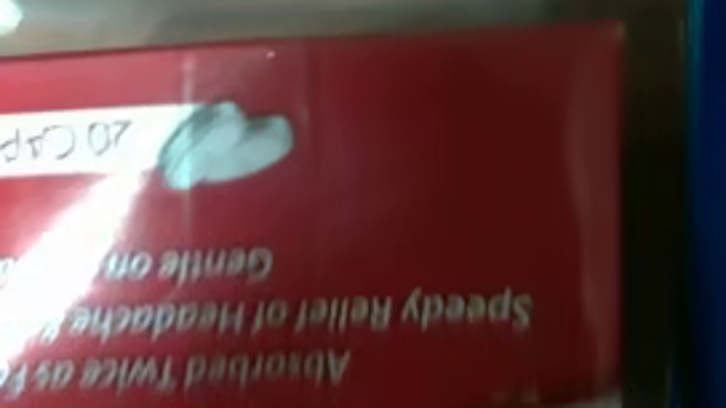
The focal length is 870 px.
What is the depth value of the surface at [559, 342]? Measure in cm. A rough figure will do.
Around 8 cm
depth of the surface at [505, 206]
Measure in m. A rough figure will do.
Around 0.08 m
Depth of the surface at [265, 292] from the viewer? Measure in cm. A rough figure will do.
Around 8 cm
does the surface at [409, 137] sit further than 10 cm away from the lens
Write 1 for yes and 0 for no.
0
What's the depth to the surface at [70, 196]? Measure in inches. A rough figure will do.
Around 3 in
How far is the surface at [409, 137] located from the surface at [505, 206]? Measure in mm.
Around 10 mm
